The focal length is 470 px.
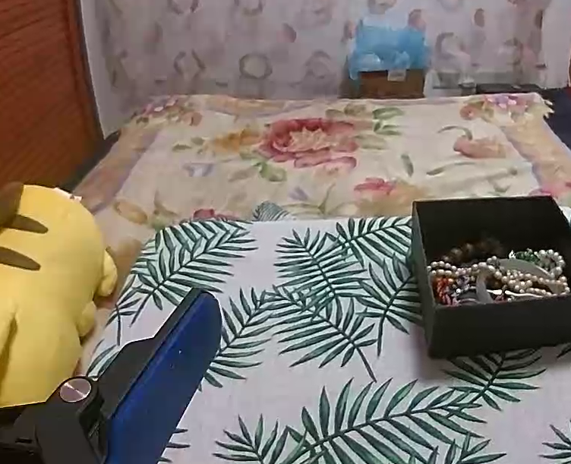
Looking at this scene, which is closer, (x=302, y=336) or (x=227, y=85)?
(x=302, y=336)

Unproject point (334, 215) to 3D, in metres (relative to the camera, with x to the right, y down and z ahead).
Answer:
(0.100, -0.034, 0.948)

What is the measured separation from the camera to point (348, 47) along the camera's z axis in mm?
2039

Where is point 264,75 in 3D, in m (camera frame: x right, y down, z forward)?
(-0.118, -0.728, 2.135)

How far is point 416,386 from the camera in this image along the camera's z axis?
30.3 cm

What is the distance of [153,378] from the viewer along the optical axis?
9.0 cm

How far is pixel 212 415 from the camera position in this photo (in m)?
0.306

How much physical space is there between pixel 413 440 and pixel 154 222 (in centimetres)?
78.1

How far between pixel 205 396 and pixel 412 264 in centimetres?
21.0

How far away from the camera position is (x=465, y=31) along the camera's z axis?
1.919 meters

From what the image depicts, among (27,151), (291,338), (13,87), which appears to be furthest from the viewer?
(27,151)

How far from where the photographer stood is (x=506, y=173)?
102.4 centimetres

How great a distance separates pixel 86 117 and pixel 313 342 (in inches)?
46.24

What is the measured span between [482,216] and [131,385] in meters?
0.356

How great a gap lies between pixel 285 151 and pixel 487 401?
3.319 feet

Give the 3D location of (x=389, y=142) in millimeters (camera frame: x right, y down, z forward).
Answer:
(279, -242, 1228)

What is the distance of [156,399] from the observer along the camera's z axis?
9.0cm

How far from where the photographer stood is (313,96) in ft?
7.138

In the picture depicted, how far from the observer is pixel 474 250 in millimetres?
388

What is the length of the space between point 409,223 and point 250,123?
1000mm

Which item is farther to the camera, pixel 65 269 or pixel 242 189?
pixel 242 189

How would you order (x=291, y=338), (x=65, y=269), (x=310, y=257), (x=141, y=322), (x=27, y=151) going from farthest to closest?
(x=27, y=151) → (x=65, y=269) → (x=310, y=257) → (x=141, y=322) → (x=291, y=338)

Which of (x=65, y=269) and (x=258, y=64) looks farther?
(x=258, y=64)
